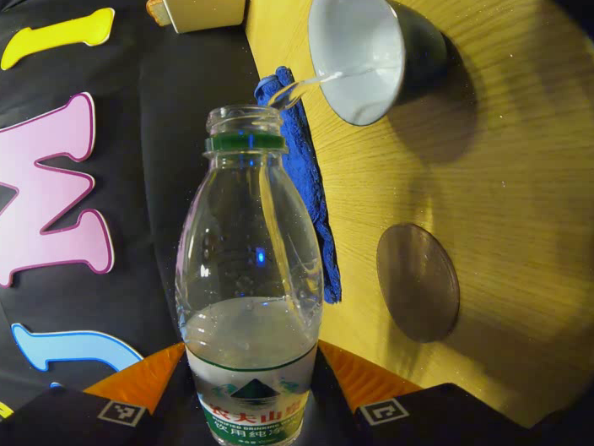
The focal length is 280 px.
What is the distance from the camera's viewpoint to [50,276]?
12.38 inches

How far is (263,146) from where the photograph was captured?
0.302 ft

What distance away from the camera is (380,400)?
0.258 ft

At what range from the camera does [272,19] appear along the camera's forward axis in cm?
29.8

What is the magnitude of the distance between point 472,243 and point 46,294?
569mm

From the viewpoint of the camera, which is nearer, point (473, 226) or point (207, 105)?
point (473, 226)

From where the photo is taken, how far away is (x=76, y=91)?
32.3 centimetres

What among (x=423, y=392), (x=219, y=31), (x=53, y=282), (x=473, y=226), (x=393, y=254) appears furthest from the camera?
(x=219, y=31)

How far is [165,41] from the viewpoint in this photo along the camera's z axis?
39.3 centimetres

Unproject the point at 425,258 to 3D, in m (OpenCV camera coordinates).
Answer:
(0.080, 0.024, 0.153)

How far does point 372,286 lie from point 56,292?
0.490 meters

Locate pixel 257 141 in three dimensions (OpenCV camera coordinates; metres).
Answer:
(-0.013, -0.032, 0.090)

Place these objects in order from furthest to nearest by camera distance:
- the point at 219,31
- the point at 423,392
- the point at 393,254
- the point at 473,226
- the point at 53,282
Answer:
the point at 219,31
the point at 53,282
the point at 393,254
the point at 473,226
the point at 423,392

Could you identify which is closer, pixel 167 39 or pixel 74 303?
pixel 74 303

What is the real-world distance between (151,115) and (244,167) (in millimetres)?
423

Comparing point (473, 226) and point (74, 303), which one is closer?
point (473, 226)

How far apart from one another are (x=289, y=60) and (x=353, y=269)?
0.310 metres

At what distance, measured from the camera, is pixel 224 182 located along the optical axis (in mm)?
92

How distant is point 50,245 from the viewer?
0.315m

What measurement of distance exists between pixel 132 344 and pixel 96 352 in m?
0.078

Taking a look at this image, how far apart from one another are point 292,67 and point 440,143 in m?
0.279

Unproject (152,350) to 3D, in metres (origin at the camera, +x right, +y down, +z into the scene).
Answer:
(-0.246, 0.263, 0.387)

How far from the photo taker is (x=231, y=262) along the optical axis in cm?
8.9
